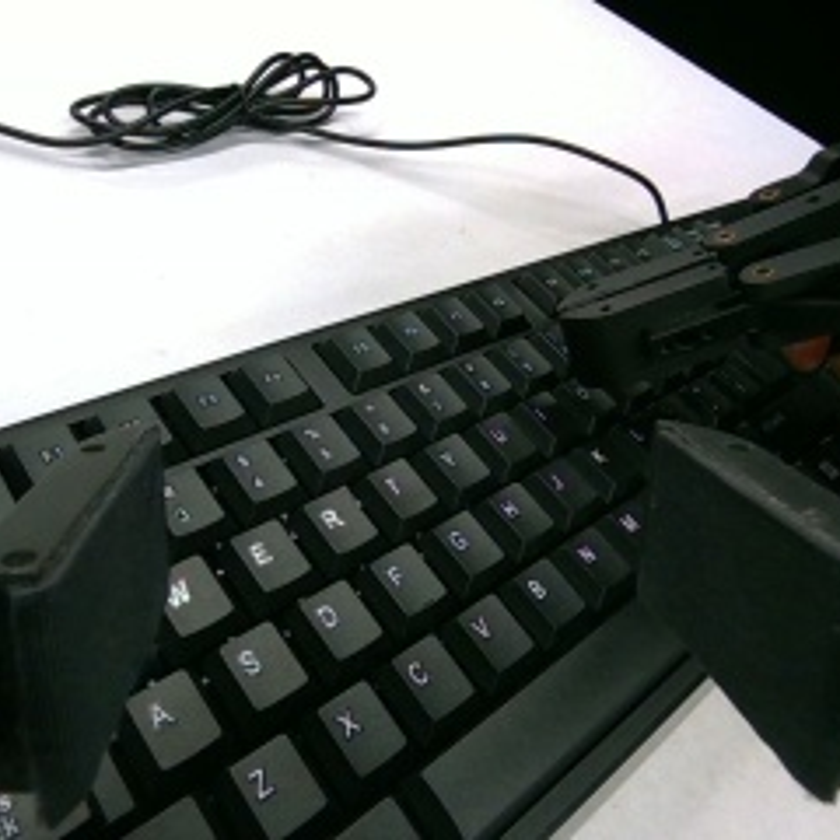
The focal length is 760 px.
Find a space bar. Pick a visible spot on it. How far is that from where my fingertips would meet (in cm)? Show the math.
Where the fingertips would meet: at (411, 470), depth ≈ 11.4 cm
Space bar: at (474, 792), depth ≈ 14.0 cm
Ahead = object depth - fingertip depth = 14.0 - 11.4 = 2.6 cm
Right of the fingertips ≈ 1.4 cm
Down from the fingertips ≈ 6.1 cm
Distance = sqrt(ahead^2 + right^2 + down^2) = sqrt(2.6^2 + 1.4^2 + 6.1^2) = 6.8 cm
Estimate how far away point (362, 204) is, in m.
0.299
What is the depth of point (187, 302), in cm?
23.4
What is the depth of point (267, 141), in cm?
31.0
